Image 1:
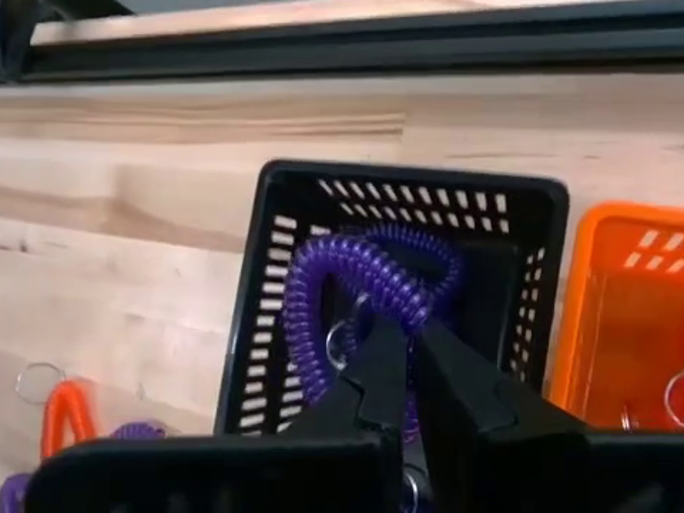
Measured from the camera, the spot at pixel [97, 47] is 29.6 cm away.
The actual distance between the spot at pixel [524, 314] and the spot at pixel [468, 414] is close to 12.7 cm.
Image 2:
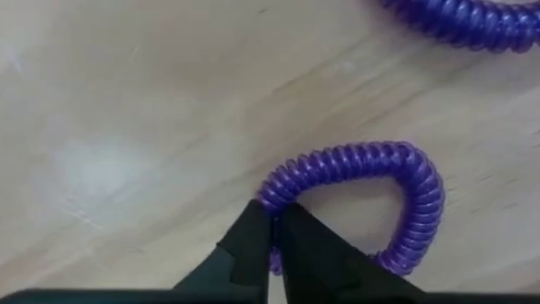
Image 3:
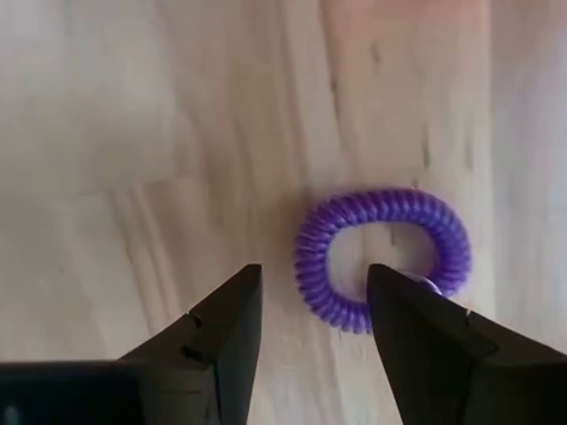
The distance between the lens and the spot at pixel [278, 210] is 12.4 cm.
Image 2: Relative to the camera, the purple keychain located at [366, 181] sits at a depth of 9.9 cm.
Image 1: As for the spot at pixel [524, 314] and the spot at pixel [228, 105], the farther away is the spot at pixel [228, 105].
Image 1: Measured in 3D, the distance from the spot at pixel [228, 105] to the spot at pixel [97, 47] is 10.5 cm.
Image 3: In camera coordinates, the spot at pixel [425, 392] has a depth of 7.3 cm.
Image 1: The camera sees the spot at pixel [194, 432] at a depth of 24.9 cm.
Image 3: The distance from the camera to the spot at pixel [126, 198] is 11.8 cm.
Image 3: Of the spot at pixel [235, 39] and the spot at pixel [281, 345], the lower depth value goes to the spot at pixel [235, 39].
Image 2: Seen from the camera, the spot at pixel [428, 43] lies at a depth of 8.2 cm.
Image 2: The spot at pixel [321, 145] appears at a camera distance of 9.4 cm.
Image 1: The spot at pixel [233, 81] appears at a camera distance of 26.4 cm.
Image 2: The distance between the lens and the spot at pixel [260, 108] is 9.0 cm.
